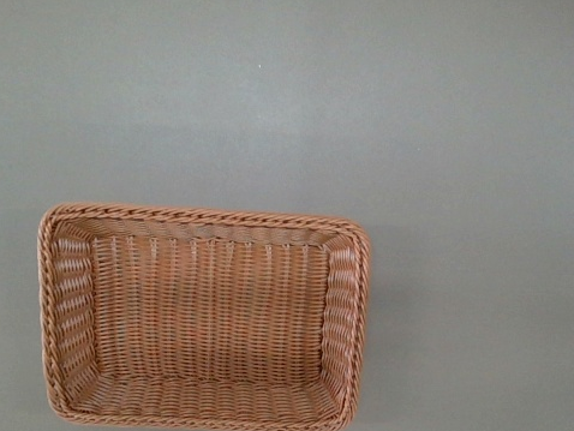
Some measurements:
width (the brown wicker basket): 236 millimeters
the brown wicker basket z distance from camera: 466 millimeters
the brown wicker basket maximum length: 338 millimeters
